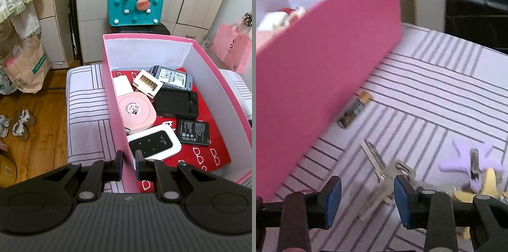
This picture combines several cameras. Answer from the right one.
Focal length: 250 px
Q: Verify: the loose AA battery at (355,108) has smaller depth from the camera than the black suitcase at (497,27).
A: yep
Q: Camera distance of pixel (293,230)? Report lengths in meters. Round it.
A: 0.07 m
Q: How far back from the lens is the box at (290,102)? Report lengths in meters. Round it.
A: 0.17 m
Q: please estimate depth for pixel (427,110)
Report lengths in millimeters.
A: 232 mm
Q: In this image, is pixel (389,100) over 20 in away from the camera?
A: nope
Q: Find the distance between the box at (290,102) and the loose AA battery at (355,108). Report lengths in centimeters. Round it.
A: 8 cm
